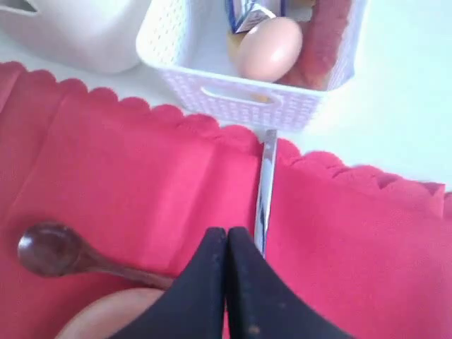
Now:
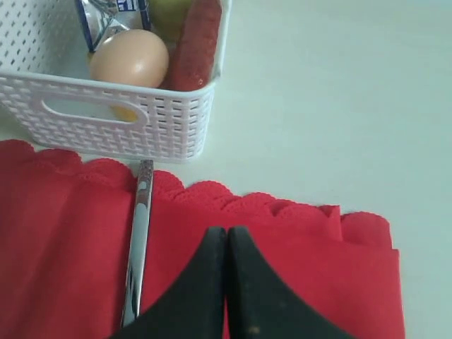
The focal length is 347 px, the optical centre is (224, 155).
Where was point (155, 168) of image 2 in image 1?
[277, 136]
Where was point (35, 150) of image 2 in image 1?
[184, 115]
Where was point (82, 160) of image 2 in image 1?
[220, 126]
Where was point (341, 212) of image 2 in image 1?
[445, 191]
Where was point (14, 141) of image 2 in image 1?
[168, 106]
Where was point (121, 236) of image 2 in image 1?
[250, 191]
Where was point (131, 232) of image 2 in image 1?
[259, 189]
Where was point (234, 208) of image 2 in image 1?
[345, 178]
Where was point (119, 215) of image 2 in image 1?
[249, 173]
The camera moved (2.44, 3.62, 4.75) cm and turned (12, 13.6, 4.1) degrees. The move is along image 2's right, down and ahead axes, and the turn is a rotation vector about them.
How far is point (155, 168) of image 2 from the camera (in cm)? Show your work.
Match in image 1: (277, 136)
Lens distortion: small
Without the rotation = (277, 136) rotated by (-12, -13.6, -4.1) degrees = (195, 208)
Shift in x = 195 - 155 = 40 px
Pixels from centre = 195 - 224 = -29 px
Depth = (focal length × move right - pixels from centre × move ahead) / shift = (347 × 2.44 - (-29) × 4.75) / 40 = (846.68 - (-137.75)) / 40 = 984.43 / 40 = 24.6 cm
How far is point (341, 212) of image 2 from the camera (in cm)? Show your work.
Match in image 1: (445, 191)
Lens distortion: small
Without the rotation = (445, 191) rotated by (-12, -13.6, -4.1) degrees = (353, 247)
Shift in y = 247 - 212 = 35 px
Pixels from centre = 247 - 155 = 92 px
Depth = (focal length × move down - pixels from centre × move ahead) / shift = (347 × 3.62 - 92 × 4.75) / 35 = (1256.14 - 437) / 35 = 819.14 / 35 = 23.4 cm
